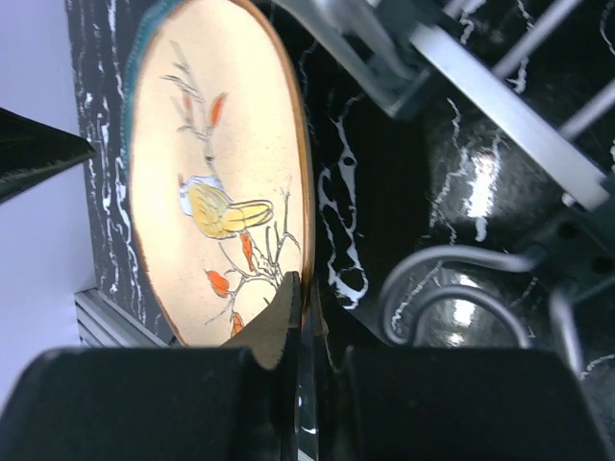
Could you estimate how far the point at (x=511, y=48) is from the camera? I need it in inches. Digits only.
5.3
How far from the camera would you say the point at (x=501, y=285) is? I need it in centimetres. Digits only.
15.2
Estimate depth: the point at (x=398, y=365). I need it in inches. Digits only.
1.4
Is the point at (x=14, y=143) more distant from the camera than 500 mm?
No
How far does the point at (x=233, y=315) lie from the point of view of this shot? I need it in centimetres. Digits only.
21.1
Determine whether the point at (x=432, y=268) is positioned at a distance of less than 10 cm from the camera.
No
